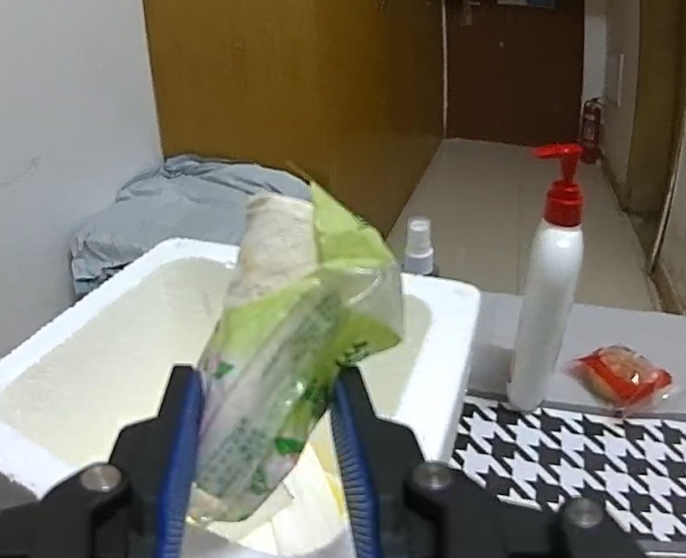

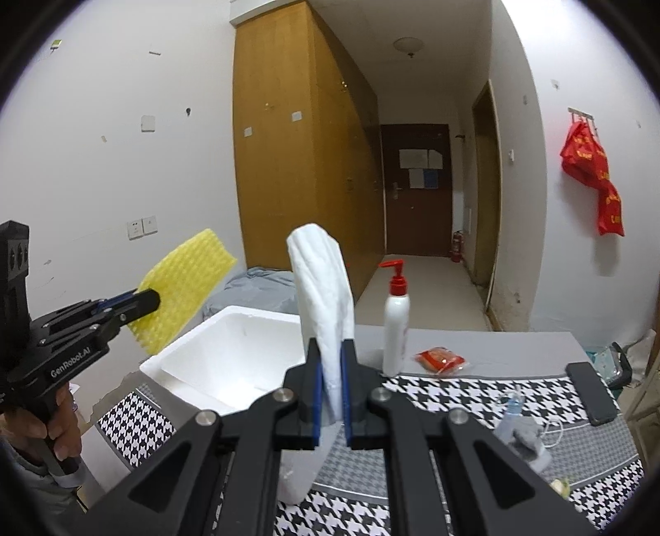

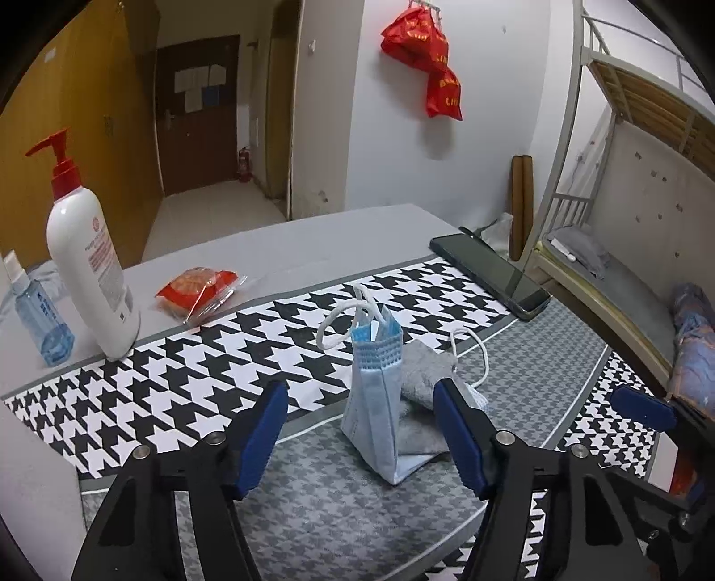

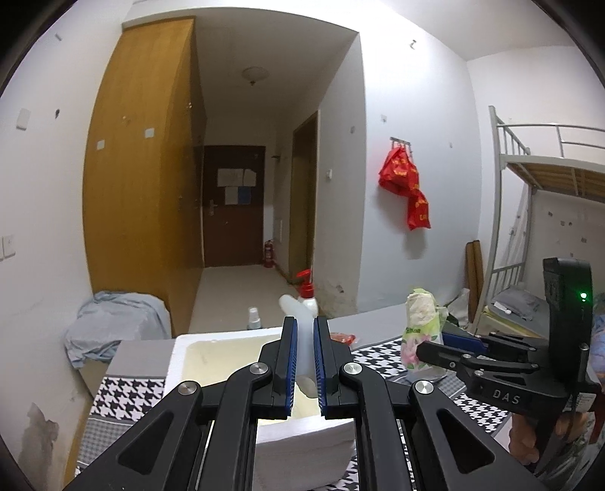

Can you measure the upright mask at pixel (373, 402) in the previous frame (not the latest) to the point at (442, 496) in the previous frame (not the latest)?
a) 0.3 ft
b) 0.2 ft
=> a)
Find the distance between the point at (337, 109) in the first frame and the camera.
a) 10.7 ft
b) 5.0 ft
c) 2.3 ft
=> b)
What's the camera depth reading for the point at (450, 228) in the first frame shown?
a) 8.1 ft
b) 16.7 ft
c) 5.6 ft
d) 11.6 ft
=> a)
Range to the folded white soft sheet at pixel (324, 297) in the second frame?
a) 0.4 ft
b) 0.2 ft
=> a)
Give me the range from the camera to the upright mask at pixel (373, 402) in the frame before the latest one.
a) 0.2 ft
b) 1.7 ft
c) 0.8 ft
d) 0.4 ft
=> d)
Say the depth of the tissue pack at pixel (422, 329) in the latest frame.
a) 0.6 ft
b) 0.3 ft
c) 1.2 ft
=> a)
